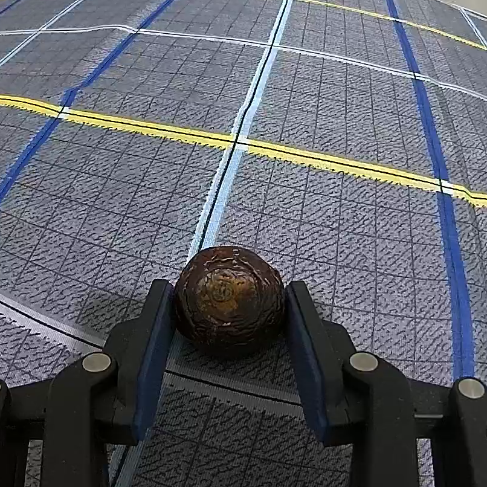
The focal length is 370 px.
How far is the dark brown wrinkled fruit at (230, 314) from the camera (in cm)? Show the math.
Actual span ≈ 3.4 cm
Edges: (228, 246), (232, 356)
Span in the image = √((232 - 228)² + (356 - 246)²) = 110 px
Depth = focal length · actual span / span in the image = 370 · 3.4 / 110 = 11.4 cm
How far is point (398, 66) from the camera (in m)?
0.232
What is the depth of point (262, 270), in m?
0.111
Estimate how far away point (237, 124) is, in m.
0.187
